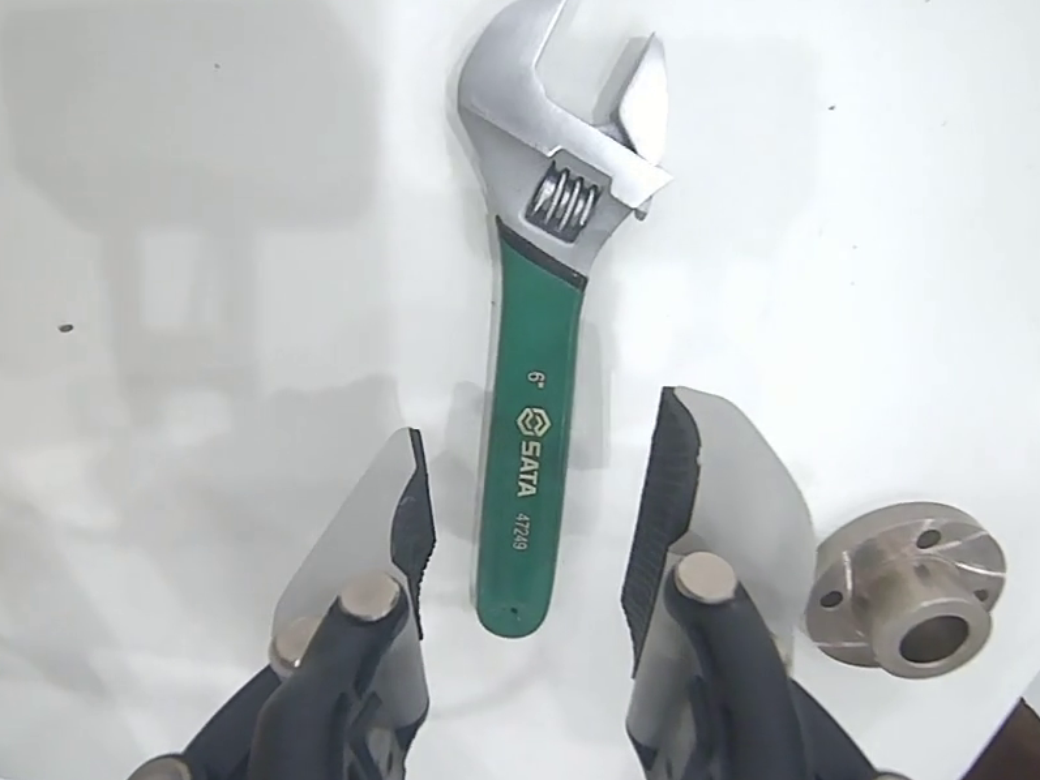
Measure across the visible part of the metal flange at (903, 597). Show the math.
Actual size ≈ 4.6 cm
Endpoints: (885, 670), (927, 503)
Apparent size = √((927 − 885)² + (670 − 503)²) = 172 px
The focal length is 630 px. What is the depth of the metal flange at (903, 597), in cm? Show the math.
Distance from the camera = focal length × actual size ÷ apparent size = 630 × 4.6 ÷ 172 = 16.8 cm
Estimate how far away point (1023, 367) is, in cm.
14.6
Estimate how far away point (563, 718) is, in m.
0.21
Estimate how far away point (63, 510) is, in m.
0.17
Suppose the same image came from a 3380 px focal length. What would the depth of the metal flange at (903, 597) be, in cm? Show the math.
Distance from the camera = focal length × actual size ÷ apparent size = 3380 × 4.6 ÷ 172 = 90.4 cm
